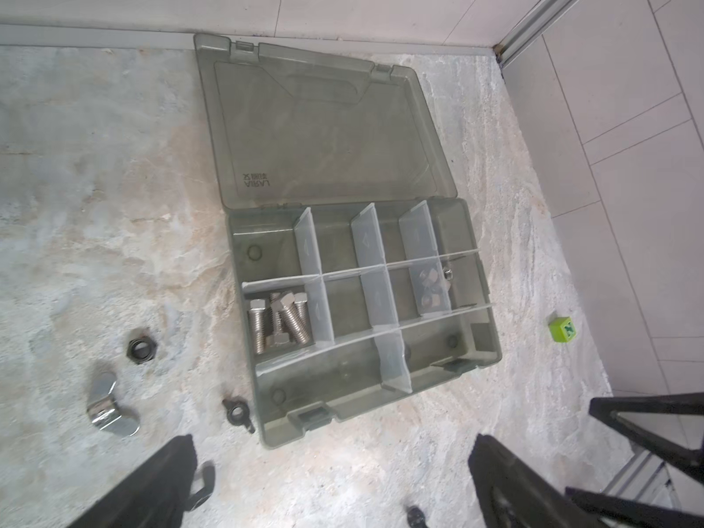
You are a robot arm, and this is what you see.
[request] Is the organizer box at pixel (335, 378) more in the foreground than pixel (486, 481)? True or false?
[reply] false
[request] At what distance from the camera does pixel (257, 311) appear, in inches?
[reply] around 11.0 inches
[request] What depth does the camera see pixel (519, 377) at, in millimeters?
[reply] around 455 millimeters
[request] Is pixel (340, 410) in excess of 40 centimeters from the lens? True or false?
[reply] false
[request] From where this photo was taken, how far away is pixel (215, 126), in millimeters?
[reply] around 321 millimeters
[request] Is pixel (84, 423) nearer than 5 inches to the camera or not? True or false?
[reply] false
